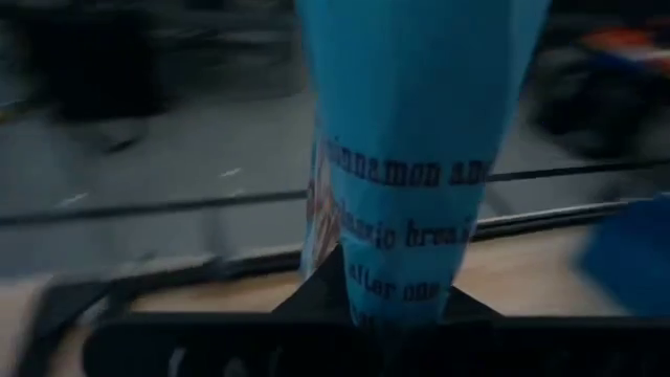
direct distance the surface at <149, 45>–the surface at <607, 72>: 3.18 m.
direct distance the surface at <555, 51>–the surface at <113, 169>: 3.94 m.
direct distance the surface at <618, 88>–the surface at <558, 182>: 0.83 m.
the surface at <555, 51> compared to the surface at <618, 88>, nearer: The surface at <618, 88>.
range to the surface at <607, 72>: 2.55 m.
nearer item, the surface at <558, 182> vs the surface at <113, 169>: The surface at <113, 169>.
